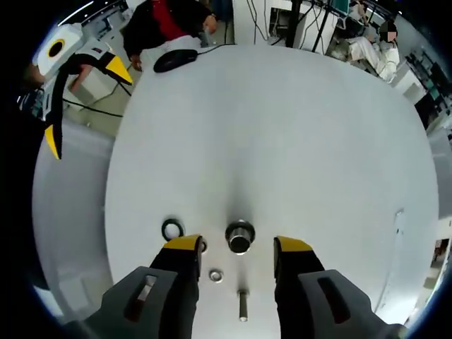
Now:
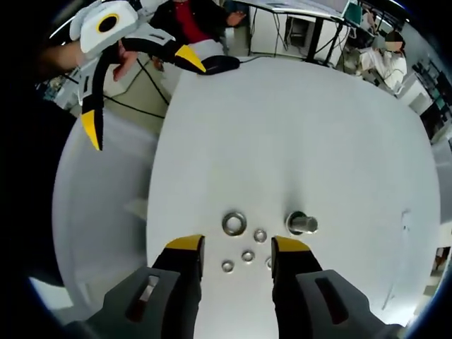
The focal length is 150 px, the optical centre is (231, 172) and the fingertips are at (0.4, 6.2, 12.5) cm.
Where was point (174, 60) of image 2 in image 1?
[107, 72]
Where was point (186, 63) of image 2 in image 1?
[114, 74]
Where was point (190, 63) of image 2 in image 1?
[116, 74]
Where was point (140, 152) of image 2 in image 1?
[98, 157]
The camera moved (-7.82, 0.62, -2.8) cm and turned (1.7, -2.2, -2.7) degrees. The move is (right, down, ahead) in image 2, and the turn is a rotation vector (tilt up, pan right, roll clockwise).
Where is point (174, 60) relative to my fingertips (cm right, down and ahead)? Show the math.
Match in image 1: (107, 72)
Lens distortion: too large to triangulate
Depth ≈ 14.1 cm
Right of the camera ≈ -7.2 cm
Down from the camera ≈ -14.3 cm
Offset = (right, down, depth) - fingertips = (-7.2, -14.3, 14.1) - (0.4, 6.2, 12.5) = (-7.6, -20.5, 1.6) cm
Is that point where the fingertips would close? no
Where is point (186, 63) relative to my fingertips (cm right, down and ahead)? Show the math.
Match in image 1: (114, 74)
Lens distortion: too large to triangulate
Depth ≈ 14.7 cm
Right of the camera ≈ -5.6 cm
Down from the camera ≈ -13.9 cm
Offset = (right, down, depth) - fingertips = (-5.6, -13.9, 14.7) - (0.4, 6.2, 12.5) = (-6.0, -20.1, 2.2) cm
Is that point where the fingertips would close? no
